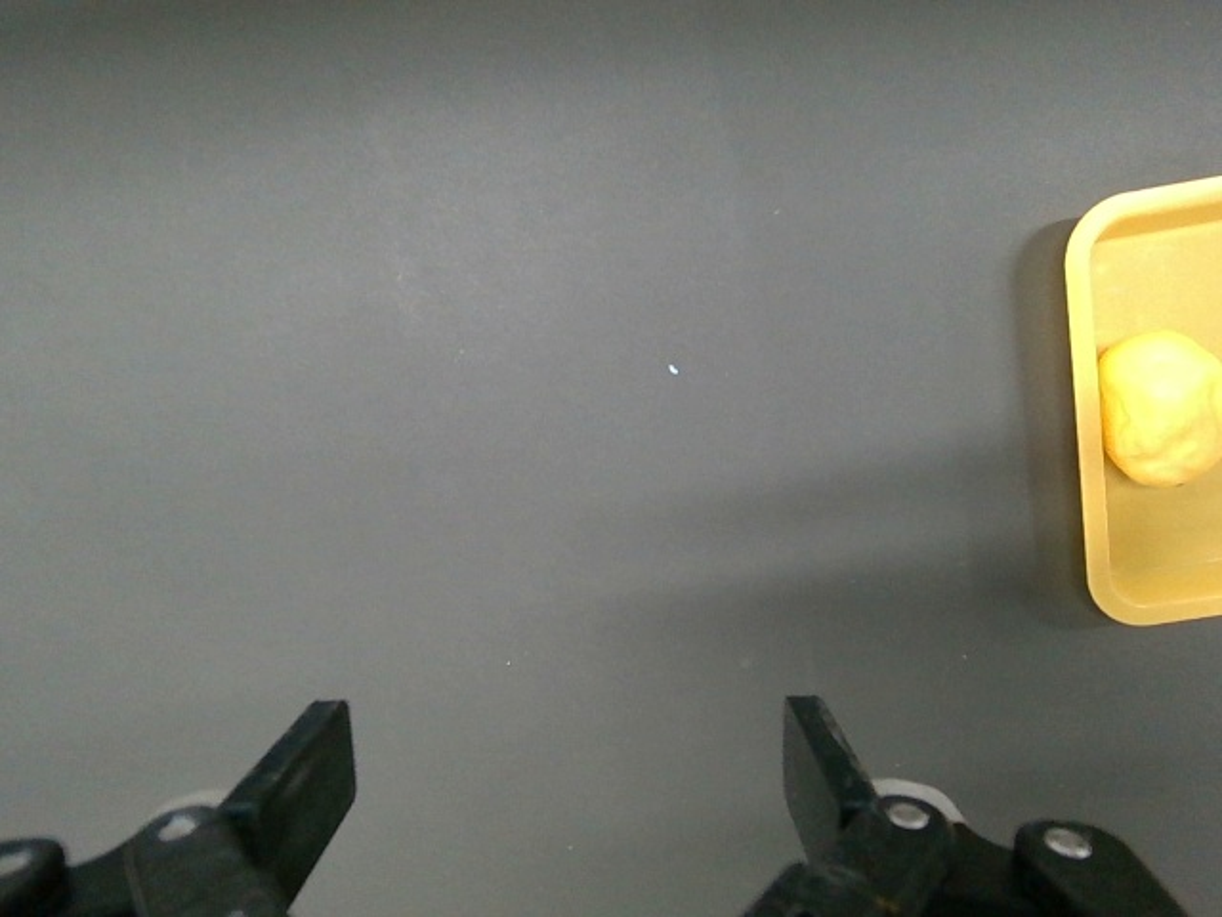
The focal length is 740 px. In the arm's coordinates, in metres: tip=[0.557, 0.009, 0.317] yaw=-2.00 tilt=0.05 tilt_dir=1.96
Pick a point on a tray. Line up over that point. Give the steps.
Tray: pixel (1079, 383)
Going straight down, the gripper lands at: (618, 503)
Gap right in the picture ≈ 0.278 m
Gap up in the picture ≈ 0.071 m
Picture right, in the arm's axes = (cos(yaw), sin(yaw)) = (cos(-2.00), sin(-2.00)) = (-0.416, -0.909)
Picture up, in the arm's axes = (-sin(yaw), cos(yaw)) = (0.909, -0.416)
Move = gap right × picture right + gap up × picture up = 0.278 × (-0.416, -0.909) + 0.071 × (0.909, -0.416) = (-0.051, -0.282) m
Goal = tip + move = (0.557, 0.009) + (-0.051, -0.282) = (0.506, -0.273) m
Length of the move = √((-0.051)² + (-0.282)²) = 0.287 m
Lined up before the move (within 0.02 m)? 0.287 ≥ 0.02, so no
